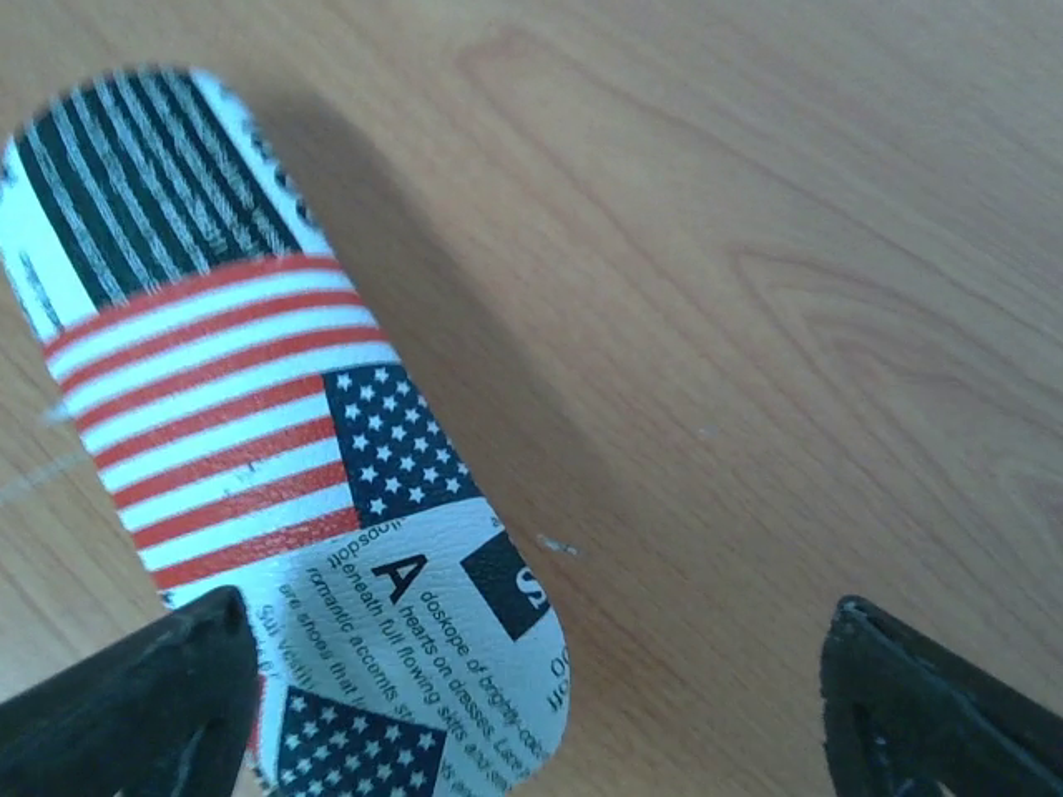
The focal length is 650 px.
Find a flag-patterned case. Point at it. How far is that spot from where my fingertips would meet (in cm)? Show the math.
Where the fingertips would meet: at (541, 616), depth ≈ 9.6 cm
Flag-patterned case: at (274, 457), depth ≈ 10.6 cm
Forward = object depth - fingertip depth = 10.6 - 9.6 = 1.0 cm
Right of the fingertips ≈ -4.3 cm
Down from the fingertips ≈ -2.2 cm
Straight-line distance = sqrt(forward^2 + right^2 + down^2) = sqrt(1.0^2 + (-4.3)^2 + (-2.2)^2) = 4.9 cm
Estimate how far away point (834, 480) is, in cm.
15.5
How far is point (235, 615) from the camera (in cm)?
8.8
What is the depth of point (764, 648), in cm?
14.4
